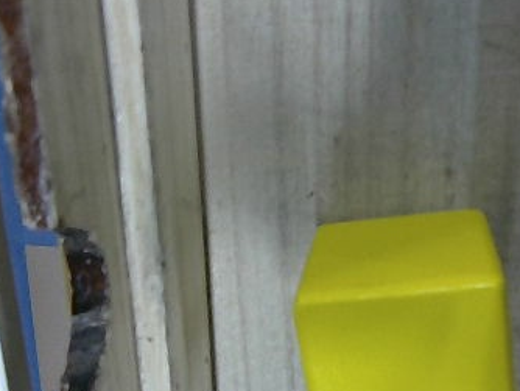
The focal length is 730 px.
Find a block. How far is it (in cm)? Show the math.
Location: (408, 338)
Endpoints: (300, 352), (509, 332)
Span in the image = √((509 - 300)² + (352 - 332)²) = 210 px
Physical span ≈ 4.9 cm
Depth = focal length × physical span / span in the image = 730 × 4.9 / 210 = 17.0 cm
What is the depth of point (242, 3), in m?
0.20
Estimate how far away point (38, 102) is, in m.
0.14
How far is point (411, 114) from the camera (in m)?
0.21
